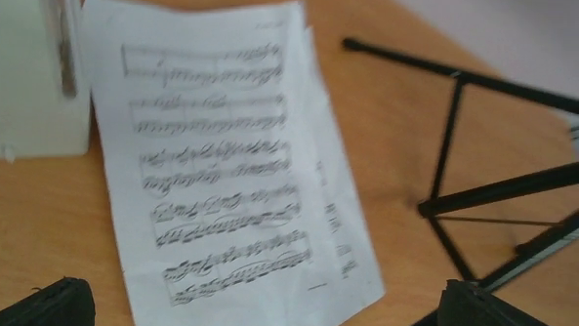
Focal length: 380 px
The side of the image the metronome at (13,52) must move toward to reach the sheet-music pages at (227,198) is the right.
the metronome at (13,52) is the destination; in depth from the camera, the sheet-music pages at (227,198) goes closer
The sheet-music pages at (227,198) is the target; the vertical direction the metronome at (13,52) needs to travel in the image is down.
